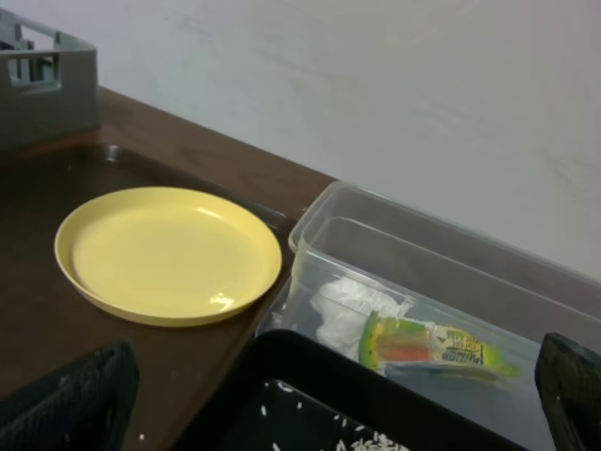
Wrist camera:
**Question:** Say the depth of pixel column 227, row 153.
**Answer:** The range from the camera to pixel column 227, row 153 is 0.602m.

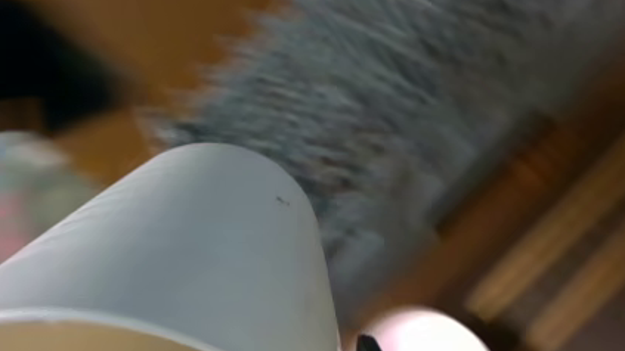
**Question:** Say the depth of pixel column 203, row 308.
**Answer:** The range from the camera to pixel column 203, row 308 is 0.071m.

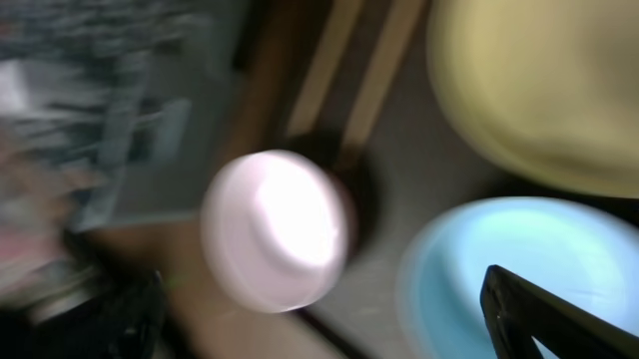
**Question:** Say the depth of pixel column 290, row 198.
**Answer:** The range from the camera to pixel column 290, row 198 is 0.281m.

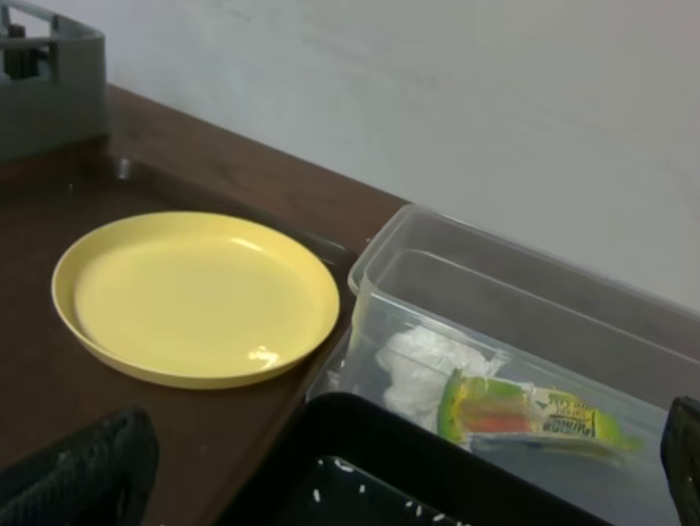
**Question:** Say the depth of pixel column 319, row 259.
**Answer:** The range from the camera to pixel column 319, row 259 is 0.451m.

